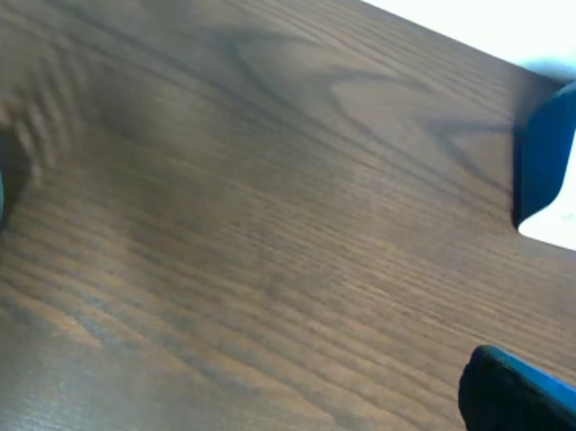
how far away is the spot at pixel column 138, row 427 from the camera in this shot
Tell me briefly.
Estimated at 0.313 m.

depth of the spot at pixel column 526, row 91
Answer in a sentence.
It's 0.501 m away.

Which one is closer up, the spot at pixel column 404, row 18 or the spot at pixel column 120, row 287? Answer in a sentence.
The spot at pixel column 120, row 287 is closer.

